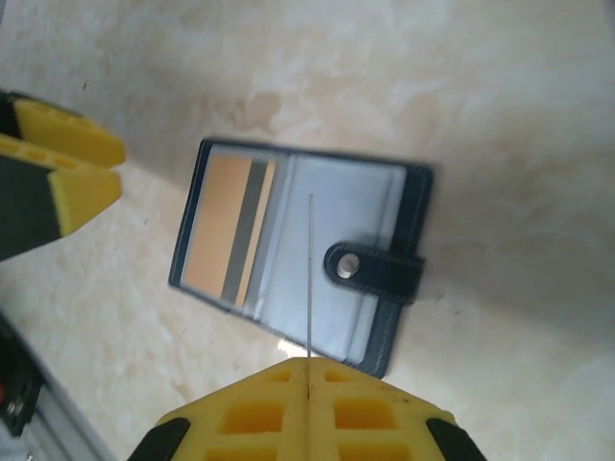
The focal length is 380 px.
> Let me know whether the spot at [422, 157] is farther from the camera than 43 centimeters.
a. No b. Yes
a
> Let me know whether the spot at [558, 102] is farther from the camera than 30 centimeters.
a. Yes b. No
b
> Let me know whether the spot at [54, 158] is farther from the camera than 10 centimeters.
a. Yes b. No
a
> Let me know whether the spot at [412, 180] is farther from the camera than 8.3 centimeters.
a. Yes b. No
a
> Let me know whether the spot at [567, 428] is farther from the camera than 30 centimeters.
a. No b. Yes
a
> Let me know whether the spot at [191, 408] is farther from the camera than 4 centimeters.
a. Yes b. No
a
